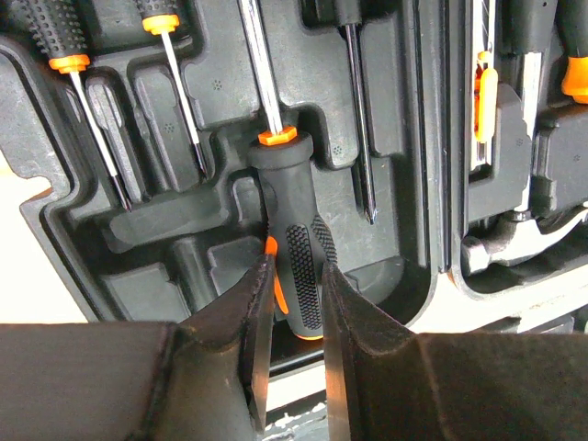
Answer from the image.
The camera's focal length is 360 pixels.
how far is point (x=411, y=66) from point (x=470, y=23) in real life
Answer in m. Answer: 0.029 metres
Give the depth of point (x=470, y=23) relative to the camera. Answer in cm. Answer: 13.6 centimetres
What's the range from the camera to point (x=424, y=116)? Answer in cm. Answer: 14.1 centimetres
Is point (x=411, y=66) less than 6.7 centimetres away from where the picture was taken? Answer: No
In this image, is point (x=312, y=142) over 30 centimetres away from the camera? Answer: No
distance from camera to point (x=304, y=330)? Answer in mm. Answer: 161 millimetres
